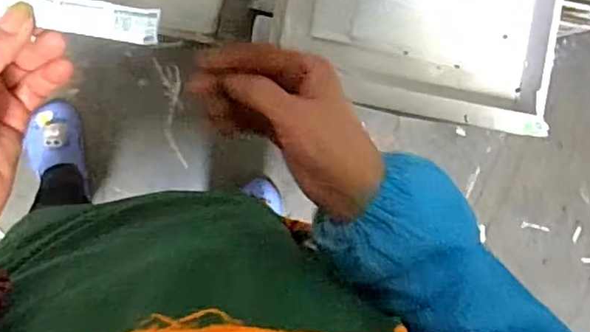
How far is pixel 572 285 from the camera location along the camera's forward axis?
1576 mm

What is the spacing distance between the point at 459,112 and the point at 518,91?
0.325 feet

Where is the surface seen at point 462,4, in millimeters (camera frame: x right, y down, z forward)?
(167, -162, 576)

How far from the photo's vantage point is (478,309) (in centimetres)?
37.1

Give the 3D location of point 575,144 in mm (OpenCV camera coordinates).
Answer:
(734, -58, 1535)

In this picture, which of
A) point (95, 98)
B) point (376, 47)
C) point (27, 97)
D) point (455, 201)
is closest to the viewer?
point (27, 97)

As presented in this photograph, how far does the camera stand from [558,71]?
59.87 inches

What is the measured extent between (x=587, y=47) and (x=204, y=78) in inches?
55.38

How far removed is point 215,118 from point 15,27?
0.14 m

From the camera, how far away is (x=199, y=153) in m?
1.32

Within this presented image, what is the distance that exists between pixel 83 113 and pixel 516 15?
974mm

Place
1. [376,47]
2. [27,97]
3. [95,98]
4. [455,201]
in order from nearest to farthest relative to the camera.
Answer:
1. [27,97]
2. [455,201]
3. [376,47]
4. [95,98]

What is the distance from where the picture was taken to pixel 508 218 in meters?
1.47

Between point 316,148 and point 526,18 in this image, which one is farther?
point 526,18

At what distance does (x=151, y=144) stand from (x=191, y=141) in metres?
0.09

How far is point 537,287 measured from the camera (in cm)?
153.1

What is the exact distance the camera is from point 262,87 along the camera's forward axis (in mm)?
367

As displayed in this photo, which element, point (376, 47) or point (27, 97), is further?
point (376, 47)

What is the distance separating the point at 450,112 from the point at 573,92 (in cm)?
114.3

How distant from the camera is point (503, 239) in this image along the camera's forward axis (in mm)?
1471

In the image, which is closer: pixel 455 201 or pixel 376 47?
pixel 455 201

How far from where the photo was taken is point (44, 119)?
1.17 m

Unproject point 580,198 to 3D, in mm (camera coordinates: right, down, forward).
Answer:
(750, 81, 1551)
